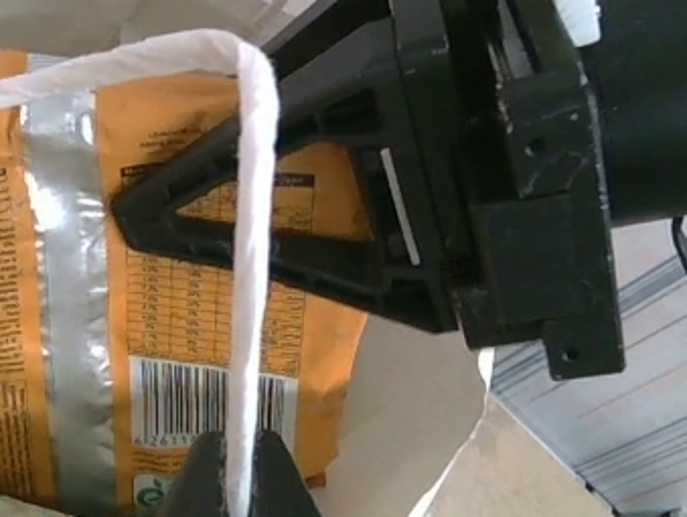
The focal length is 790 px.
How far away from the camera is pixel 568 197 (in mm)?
130

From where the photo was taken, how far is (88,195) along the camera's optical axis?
6.94 inches

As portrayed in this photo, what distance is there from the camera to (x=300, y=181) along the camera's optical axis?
0.558 feet

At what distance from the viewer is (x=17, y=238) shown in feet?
0.568

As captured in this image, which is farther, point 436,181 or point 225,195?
point 225,195

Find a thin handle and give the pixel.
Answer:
(246, 242)

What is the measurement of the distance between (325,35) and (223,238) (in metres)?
0.053

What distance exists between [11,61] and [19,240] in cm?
4.1

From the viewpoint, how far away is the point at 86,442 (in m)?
0.208

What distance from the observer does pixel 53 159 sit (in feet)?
0.555

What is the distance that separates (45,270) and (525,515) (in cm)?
49.4

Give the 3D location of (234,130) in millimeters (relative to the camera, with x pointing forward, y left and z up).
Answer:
(165, 23, 27)

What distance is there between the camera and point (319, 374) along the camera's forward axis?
206mm

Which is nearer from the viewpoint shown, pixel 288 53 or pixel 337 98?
pixel 337 98

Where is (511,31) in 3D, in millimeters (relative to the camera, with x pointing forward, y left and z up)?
(140, -29, 40)

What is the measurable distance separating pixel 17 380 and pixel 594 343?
134 mm

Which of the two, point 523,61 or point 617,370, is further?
point 617,370

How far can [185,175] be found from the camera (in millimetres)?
170
